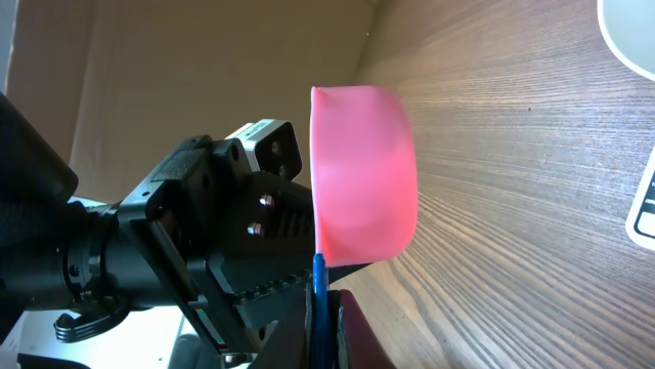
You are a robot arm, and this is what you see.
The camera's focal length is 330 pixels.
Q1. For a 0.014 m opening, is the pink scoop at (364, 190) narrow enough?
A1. no

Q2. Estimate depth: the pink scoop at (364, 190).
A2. about 10.2 cm

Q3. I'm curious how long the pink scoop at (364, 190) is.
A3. about 6.1 cm

